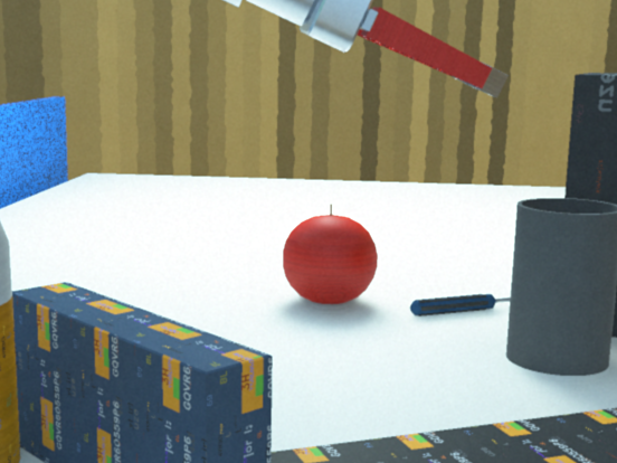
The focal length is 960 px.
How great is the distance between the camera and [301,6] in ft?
2.15

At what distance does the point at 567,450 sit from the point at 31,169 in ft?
3.81

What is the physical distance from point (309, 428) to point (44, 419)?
0.509ft

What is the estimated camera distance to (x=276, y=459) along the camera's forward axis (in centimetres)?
48.7

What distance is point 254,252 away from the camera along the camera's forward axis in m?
1.05

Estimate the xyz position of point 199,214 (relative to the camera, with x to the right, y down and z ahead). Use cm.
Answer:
(-14.4, -2.3, 127.3)

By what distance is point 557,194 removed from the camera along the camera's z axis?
4.950 ft

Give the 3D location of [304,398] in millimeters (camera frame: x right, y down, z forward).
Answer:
(-2, 107, 614)

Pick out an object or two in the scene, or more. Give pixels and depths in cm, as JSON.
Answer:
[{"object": "mug", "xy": [563, 285], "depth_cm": 66.0}, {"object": "screwdriver", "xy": [454, 304], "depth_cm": 81.4}]

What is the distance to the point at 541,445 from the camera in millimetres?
514

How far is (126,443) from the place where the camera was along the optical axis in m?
0.44

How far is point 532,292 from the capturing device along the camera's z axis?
672 millimetres

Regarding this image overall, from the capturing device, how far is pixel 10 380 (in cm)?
40.1
